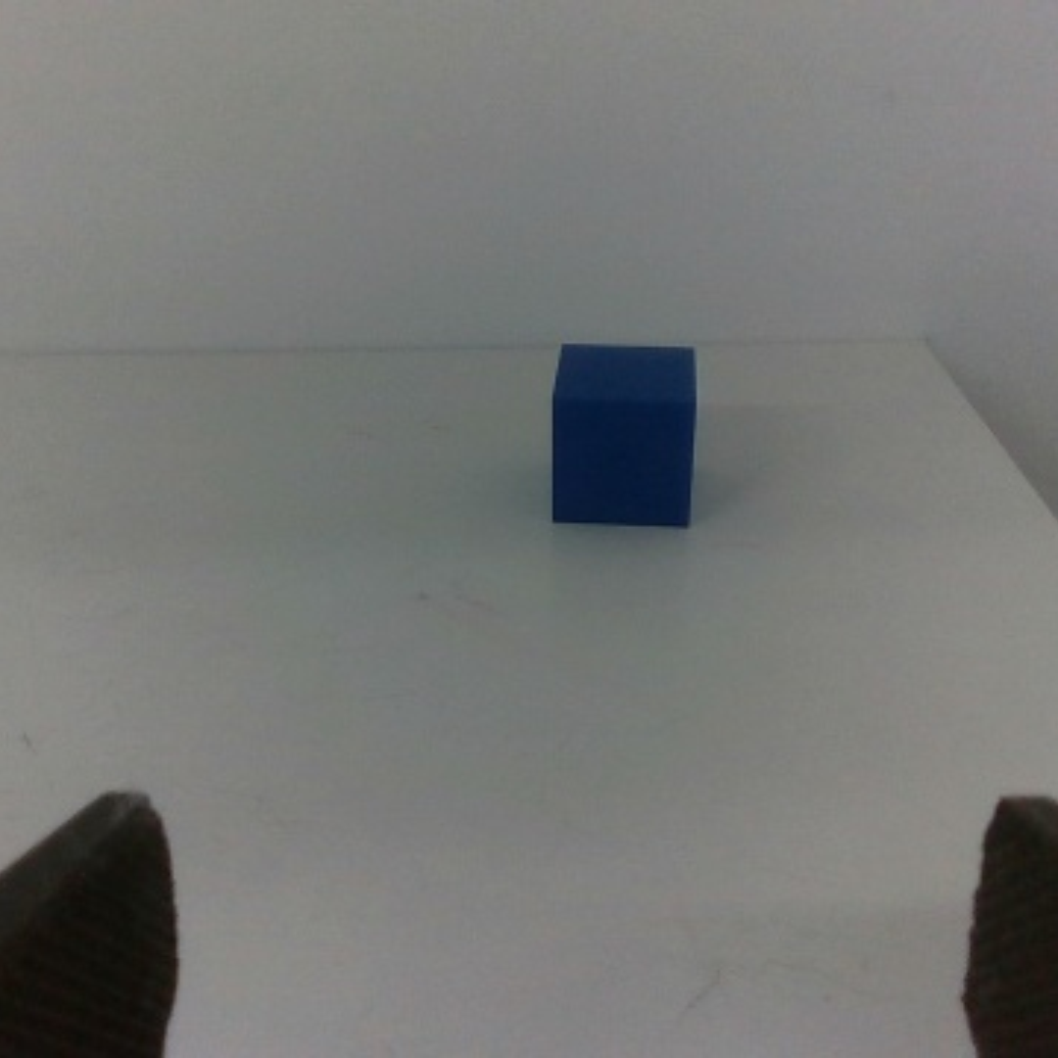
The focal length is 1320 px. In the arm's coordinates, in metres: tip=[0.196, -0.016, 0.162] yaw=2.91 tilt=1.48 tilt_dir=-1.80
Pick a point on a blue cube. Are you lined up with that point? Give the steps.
Blue cube: pixel (624, 433)
Going straight down, the gripper lands: below the picture
Gap right in the picture ≈ 0.032 m
Gap up in the picture ≈ 0.344 m
Picture right, in the arm's axes = (cos(yaw), sin(yaw)) = (cos(2.91), sin(2.91)) = (-0.973, 0.230)
Picture up, in the arm's axes = (-sin(yaw), cos(yaw)) = (-0.230, -0.973)
Move = gap right * picture right + gap up * picture up = 0.032 * (-0.973, 0.230) + 0.344 * (-0.230, -0.973) = (-0.110, -0.327) m
New position = tip + move = (0.196, -0.016) + (-0.110, -0.327) = (0.086, -0.343) m
Length of the move = sqrt((-0.110)^2 + (-0.327)^2) = 0.345 m
Lined up (within 0.02 m)? 0.345 >= 0.02, so no
